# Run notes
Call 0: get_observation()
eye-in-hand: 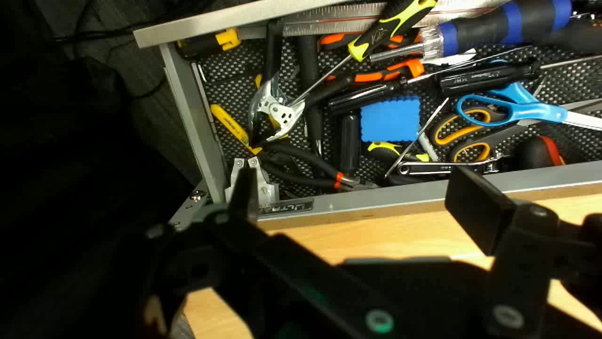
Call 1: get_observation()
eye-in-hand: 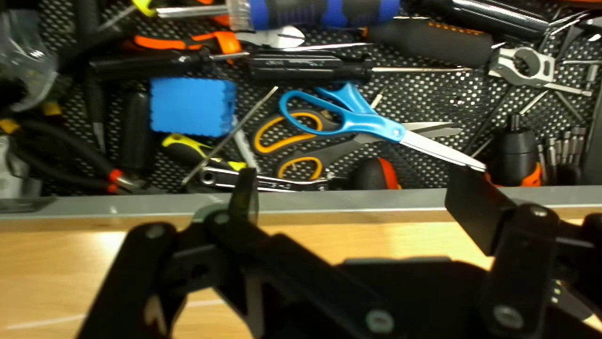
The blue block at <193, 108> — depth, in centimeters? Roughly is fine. 29
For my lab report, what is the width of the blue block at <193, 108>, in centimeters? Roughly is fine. 5
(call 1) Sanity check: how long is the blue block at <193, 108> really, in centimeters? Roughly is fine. 7
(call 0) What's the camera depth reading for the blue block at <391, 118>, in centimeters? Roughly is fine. 38
